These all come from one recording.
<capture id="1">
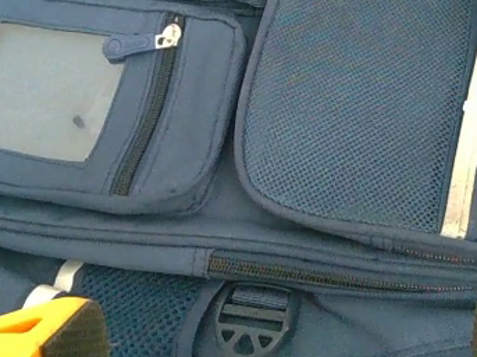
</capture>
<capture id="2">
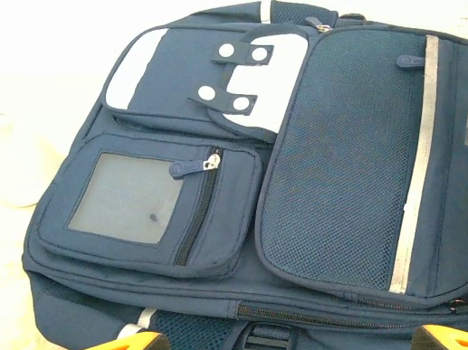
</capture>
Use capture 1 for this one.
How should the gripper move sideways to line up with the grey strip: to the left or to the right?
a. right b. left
a.

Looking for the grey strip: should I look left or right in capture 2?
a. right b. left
a.

